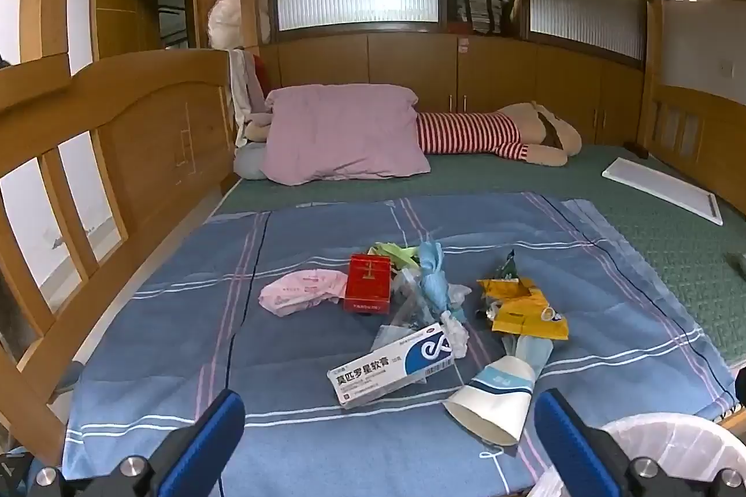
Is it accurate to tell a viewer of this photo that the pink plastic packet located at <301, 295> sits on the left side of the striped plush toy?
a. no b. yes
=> b
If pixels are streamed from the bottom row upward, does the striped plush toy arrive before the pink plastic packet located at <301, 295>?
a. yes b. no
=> b
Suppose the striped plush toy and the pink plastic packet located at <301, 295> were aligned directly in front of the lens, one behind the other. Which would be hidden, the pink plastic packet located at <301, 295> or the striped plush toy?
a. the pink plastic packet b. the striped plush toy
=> b
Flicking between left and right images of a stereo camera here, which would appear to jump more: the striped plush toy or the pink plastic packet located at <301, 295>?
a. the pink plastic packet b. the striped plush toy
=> a
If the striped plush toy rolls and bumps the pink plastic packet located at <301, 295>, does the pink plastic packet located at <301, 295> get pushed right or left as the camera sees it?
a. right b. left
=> b
